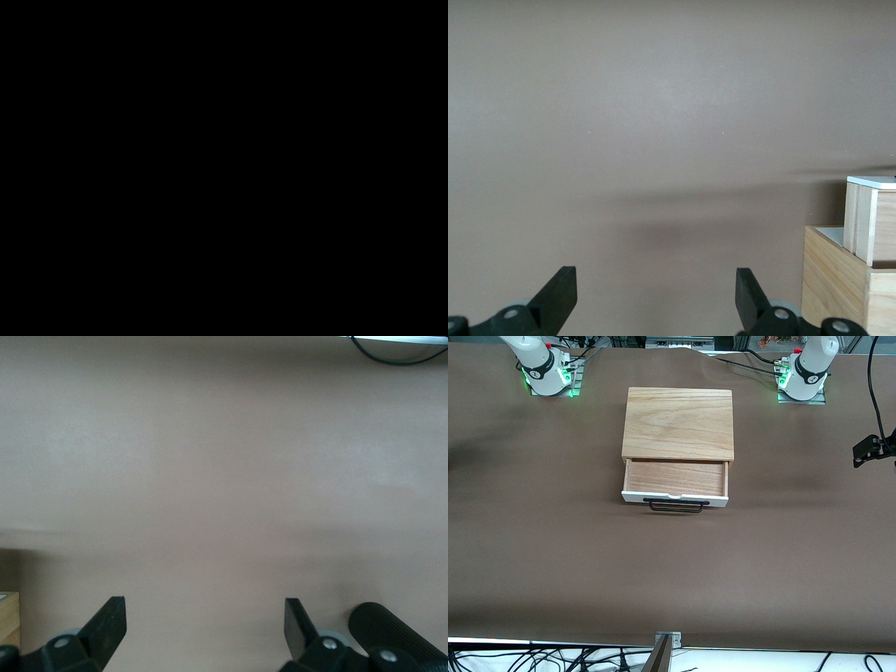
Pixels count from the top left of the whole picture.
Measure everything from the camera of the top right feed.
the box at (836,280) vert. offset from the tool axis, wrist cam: 6.0 inches down
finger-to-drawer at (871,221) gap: 15.6 inches
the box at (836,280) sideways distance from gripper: 11.4 inches to the right
